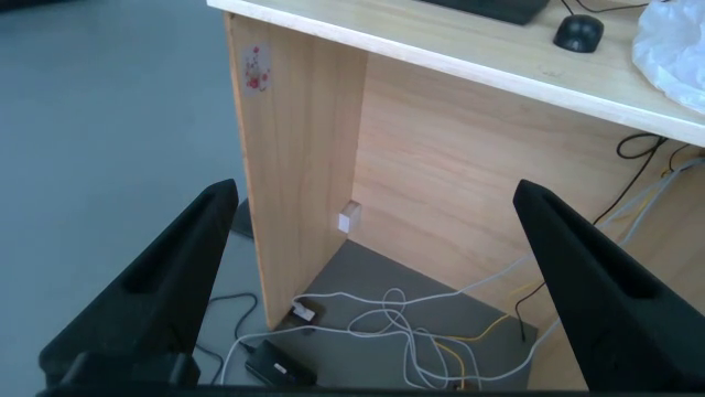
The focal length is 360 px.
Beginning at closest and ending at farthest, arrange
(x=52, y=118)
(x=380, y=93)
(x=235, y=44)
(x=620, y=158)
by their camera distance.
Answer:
(x=235, y=44)
(x=620, y=158)
(x=380, y=93)
(x=52, y=118)

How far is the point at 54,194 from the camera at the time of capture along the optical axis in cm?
158.7

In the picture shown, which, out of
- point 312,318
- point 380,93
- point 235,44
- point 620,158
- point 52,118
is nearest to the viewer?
point 235,44

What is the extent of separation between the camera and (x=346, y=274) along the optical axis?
127.3cm

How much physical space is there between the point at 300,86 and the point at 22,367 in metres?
1.167

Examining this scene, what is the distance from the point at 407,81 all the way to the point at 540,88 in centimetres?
56.8

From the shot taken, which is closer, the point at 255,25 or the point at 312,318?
the point at 255,25

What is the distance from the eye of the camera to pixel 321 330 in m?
1.152

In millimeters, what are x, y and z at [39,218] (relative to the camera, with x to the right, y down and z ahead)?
(-1290, 54, 1495)

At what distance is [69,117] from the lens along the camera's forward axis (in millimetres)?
1862

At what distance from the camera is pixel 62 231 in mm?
1458

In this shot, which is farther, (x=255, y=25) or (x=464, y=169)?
(x=464, y=169)

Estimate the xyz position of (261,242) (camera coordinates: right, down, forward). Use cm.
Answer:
(-21.0, 8.6, 85.7)

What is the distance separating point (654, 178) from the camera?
2.506ft

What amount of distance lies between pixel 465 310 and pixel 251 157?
86.7 cm

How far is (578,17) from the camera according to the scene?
0.455m

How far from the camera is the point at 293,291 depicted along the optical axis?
1.159m

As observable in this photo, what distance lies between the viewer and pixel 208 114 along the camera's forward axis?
191.4 cm

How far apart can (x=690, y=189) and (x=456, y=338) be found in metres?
0.704

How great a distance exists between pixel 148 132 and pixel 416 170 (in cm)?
146.3

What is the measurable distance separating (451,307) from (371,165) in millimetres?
533

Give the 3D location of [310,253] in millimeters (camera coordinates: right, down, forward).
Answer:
(-127, 148, 1130)

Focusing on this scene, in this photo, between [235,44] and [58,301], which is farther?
[58,301]
